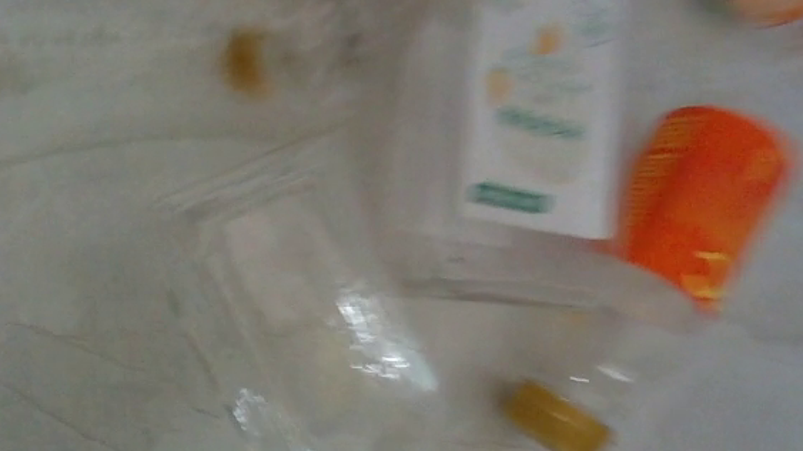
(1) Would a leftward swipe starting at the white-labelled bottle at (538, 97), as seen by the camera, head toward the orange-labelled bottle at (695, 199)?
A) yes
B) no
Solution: B
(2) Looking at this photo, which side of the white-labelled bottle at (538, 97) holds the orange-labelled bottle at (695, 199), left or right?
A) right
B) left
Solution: A
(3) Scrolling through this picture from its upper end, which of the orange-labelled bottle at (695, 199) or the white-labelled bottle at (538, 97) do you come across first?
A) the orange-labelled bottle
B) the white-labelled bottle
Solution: B
